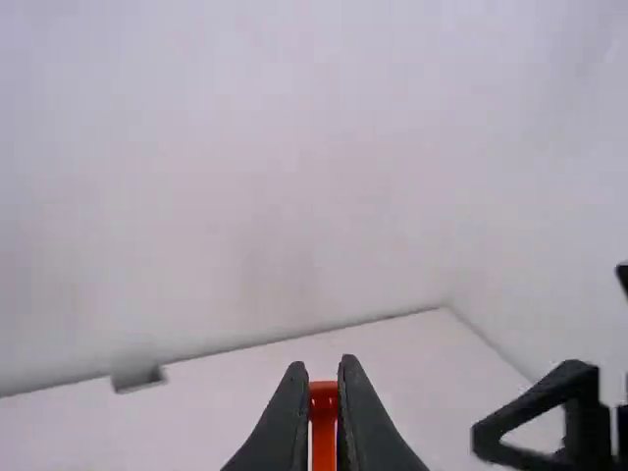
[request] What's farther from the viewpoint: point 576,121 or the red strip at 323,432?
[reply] point 576,121
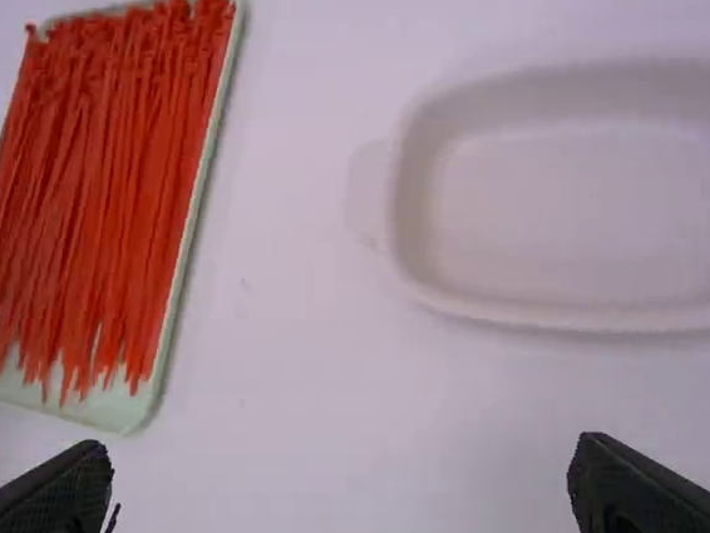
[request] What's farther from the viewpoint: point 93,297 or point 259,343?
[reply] point 93,297
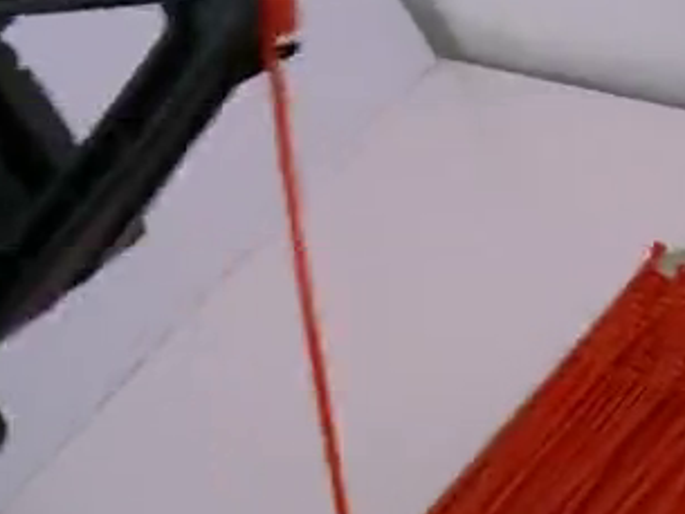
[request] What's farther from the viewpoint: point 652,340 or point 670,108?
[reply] point 670,108
